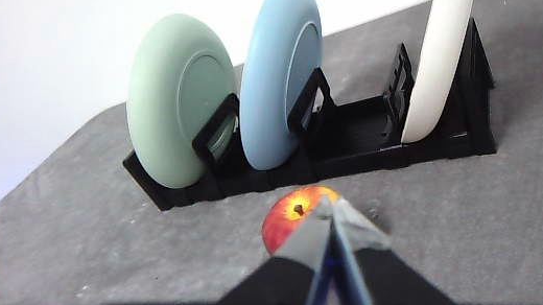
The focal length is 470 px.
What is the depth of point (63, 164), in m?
0.885
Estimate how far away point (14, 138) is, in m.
1.114
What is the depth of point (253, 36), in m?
0.390
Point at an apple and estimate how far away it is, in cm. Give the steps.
Location: (293, 207)
Edges: (262, 238), (323, 186)
Size in the image = √((323 - 262)² + (238 - 186)²) = 80 px
Actual size ≈ 6.0 cm
Depth = focal length · actual size / size in the image = 470 · 6.0 / 80 = 35.2 cm
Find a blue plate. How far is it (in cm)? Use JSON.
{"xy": [286, 42], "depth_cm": 40.9}
